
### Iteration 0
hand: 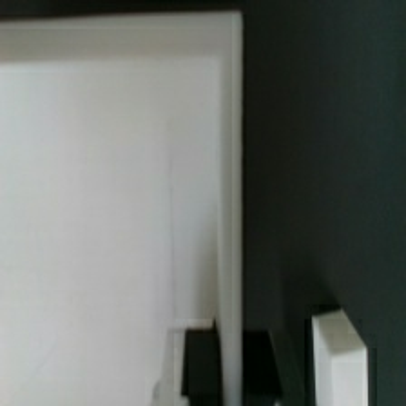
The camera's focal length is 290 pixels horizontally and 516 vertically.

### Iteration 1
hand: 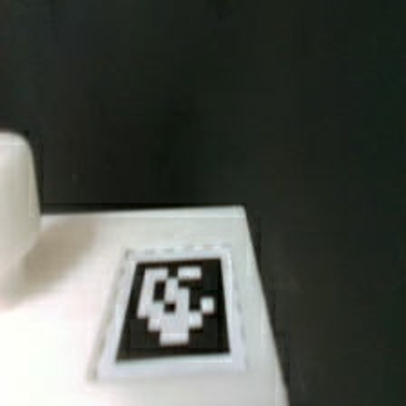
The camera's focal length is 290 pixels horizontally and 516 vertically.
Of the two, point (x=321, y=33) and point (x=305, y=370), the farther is point (x=305, y=370).
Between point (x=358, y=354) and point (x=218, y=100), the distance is 10.9cm.
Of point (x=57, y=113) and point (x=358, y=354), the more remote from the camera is point (x=358, y=354).
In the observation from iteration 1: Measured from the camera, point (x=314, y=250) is 14.2cm away.
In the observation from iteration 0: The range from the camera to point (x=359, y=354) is 16.9cm.
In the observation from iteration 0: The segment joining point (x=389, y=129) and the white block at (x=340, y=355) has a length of 8.4cm.
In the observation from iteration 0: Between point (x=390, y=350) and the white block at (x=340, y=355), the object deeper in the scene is point (x=390, y=350).
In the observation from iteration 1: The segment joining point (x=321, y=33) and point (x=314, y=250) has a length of 5.8cm.
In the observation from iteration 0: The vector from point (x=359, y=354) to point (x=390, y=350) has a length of 4.7cm.
